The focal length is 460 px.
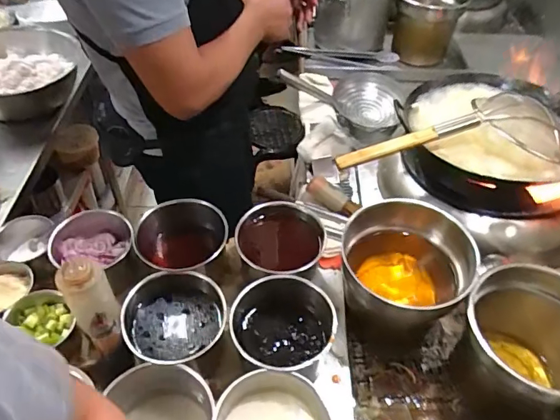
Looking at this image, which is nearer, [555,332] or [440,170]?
[555,332]

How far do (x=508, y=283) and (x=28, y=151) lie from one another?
1.025 m

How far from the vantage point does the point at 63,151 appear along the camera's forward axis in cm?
138.1

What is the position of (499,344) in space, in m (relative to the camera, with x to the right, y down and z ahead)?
(0.419, 0.257, 0.887)

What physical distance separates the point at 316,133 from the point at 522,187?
18.44 inches

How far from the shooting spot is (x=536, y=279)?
2.531 feet

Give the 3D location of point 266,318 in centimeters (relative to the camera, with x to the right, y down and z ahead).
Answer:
(-2.5, 19.5, 82.9)

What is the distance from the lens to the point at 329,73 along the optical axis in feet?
4.695

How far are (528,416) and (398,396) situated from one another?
21.1cm

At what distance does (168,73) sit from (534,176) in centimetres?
75.1

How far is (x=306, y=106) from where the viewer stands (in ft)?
4.294

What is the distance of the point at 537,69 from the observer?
1186 mm

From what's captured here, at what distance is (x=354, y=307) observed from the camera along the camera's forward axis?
861 mm

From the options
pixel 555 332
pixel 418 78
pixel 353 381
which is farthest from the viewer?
pixel 418 78

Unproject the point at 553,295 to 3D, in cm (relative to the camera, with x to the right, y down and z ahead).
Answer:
(44.0, 13.7, 75.0)

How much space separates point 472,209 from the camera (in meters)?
0.996

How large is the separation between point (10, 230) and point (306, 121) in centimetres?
76.1

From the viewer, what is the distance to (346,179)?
47.32 inches

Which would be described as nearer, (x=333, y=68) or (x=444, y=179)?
(x=444, y=179)

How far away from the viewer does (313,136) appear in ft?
3.699

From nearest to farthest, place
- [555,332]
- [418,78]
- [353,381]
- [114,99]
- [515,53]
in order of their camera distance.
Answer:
[555,332] < [353,381] < [114,99] < [515,53] < [418,78]

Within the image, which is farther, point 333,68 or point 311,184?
point 333,68

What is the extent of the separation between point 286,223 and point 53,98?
0.695 metres
